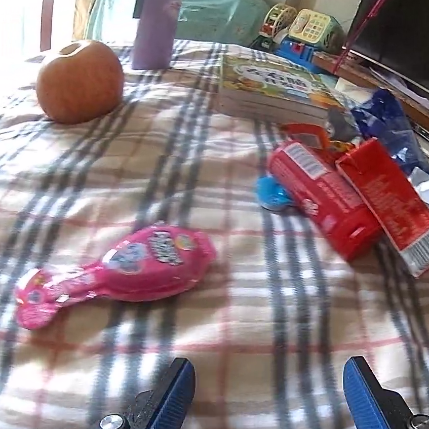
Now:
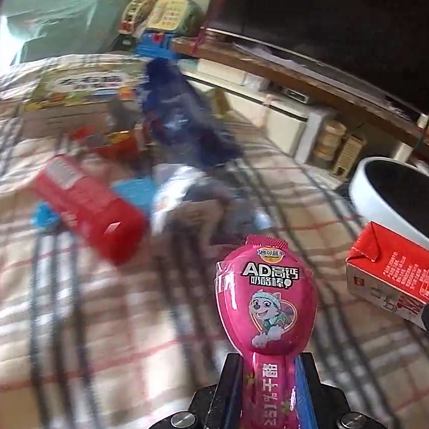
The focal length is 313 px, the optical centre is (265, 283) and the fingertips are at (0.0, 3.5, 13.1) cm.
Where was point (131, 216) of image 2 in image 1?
[376, 224]
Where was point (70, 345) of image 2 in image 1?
[314, 321]
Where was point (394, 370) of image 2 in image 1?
out of view
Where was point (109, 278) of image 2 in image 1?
[345, 271]
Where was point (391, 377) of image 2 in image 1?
out of view
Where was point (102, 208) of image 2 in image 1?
[348, 209]
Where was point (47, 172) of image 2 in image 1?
[287, 156]
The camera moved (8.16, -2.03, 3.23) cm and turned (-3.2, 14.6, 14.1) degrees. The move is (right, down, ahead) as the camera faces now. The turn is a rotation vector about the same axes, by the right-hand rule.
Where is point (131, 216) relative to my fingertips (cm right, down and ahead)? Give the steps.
Same point in image 1: (376, 224)
Lens distortion: too large to triangulate
Estimated depth: about 15.7 cm
Right of the camera: about -7.3 cm
Down from the camera: about -3.7 cm
Offset = (right, down, depth) - fingertips = (-7.3, -3.7, 15.7) - (0.0, 3.5, 13.1) = (-7.3, -7.2, 2.6) cm
Would closing now pinch that exact spot? no
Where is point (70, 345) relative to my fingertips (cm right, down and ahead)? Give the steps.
Same point in image 1: (314, 321)
Lens distortion: too large to triangulate
Estimated depth: about 12.8 cm
Right of the camera: about -9.4 cm
Down from the camera: about 3.0 cm
Offset = (right, down, depth) - fingertips = (-9.4, 3.0, 12.8) - (0.0, 3.5, 13.1) = (-9.4, -0.5, -0.3) cm
Would closing now pinch that exact spot? no
